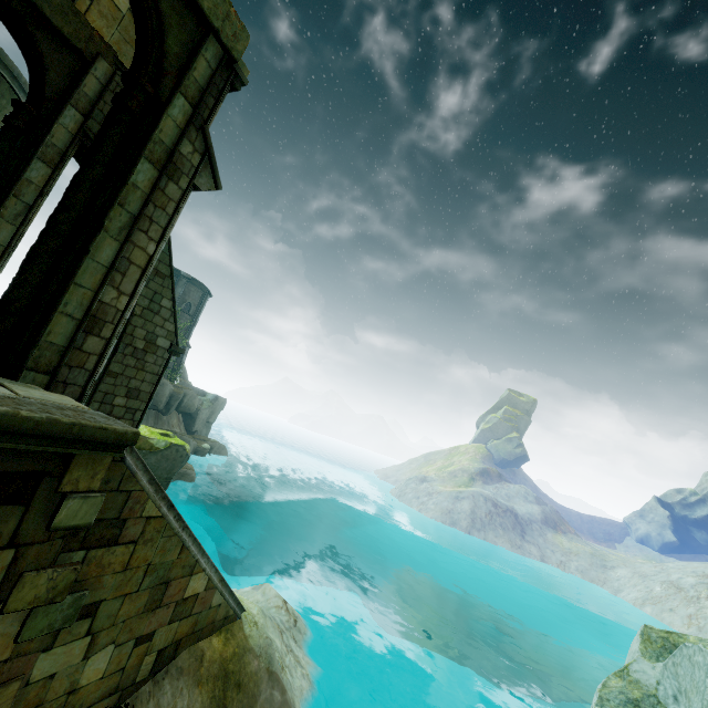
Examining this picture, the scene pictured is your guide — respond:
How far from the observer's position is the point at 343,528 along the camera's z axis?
40.1 meters

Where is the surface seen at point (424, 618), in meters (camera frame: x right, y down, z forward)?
(5.66, 21.37, 28.55)

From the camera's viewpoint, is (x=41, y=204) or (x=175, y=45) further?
(x=41, y=204)

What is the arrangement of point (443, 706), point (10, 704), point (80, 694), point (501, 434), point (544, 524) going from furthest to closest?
point (501, 434)
point (544, 524)
point (443, 706)
point (80, 694)
point (10, 704)

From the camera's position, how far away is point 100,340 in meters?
6.13

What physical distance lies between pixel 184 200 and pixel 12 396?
4884 mm

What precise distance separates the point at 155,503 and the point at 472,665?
1071 inches

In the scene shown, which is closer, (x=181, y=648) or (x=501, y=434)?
(x=181, y=648)

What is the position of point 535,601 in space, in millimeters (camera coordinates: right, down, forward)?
(15374, 20888, 29906)

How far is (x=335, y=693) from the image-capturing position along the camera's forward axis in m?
9.02

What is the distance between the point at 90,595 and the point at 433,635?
29.6m

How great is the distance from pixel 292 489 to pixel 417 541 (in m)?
36.7

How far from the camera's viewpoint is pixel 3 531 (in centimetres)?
363

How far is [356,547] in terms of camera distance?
35.0 m

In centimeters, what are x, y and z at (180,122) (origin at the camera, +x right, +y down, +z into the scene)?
(-320, -429, 655)

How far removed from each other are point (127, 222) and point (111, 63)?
5.94m

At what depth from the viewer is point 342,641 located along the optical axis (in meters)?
11.4

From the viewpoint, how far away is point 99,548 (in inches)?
180

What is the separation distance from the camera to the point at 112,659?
16.7 feet

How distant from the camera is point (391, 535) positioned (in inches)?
1468

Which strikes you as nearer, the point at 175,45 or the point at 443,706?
the point at 175,45

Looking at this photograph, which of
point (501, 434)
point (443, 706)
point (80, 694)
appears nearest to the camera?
point (80, 694)

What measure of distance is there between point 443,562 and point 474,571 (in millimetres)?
2809
